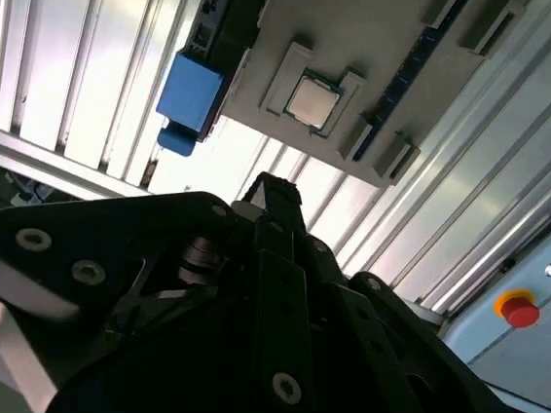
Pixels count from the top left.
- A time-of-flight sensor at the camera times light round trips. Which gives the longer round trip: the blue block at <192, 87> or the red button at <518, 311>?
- The red button
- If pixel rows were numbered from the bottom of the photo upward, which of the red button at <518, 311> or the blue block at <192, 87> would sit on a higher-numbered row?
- The blue block
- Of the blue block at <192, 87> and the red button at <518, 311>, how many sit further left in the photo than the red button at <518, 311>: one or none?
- One
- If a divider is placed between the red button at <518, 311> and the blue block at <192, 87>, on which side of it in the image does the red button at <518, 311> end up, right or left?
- Right
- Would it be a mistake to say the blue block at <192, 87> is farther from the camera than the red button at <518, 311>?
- Yes
